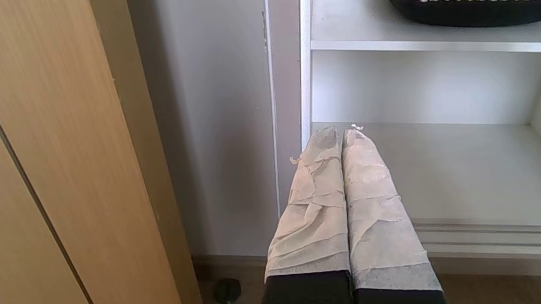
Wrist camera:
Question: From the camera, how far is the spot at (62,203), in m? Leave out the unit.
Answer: 0.376

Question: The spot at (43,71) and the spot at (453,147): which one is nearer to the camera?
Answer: spot at (43,71)

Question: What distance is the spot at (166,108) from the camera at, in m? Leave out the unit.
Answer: 0.662

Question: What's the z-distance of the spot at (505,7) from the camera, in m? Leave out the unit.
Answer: 0.677

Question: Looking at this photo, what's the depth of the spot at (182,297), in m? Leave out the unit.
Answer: 0.451

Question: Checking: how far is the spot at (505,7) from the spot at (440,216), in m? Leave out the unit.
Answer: 0.507

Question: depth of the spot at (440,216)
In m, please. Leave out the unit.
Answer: 0.950

